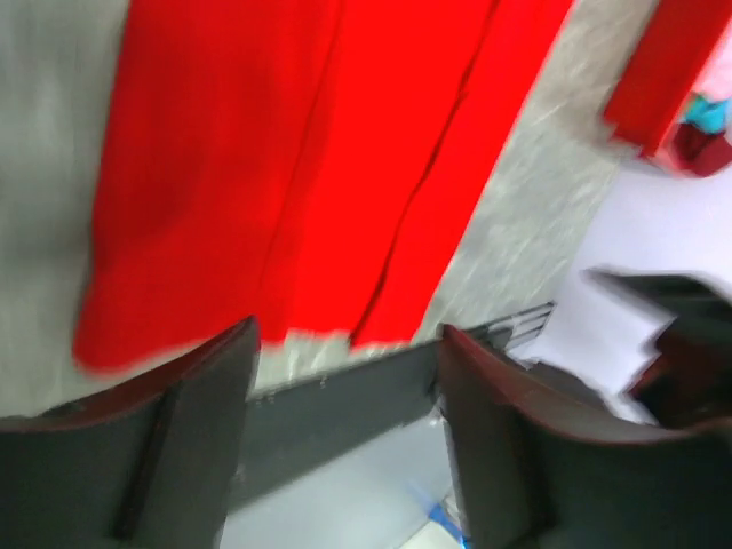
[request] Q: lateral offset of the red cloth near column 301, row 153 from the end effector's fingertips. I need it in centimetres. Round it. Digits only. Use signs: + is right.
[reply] -3
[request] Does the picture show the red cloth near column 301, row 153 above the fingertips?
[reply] yes
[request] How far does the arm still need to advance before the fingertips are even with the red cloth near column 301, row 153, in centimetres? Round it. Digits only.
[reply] 11
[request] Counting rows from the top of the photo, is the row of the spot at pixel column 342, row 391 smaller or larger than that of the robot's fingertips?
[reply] larger
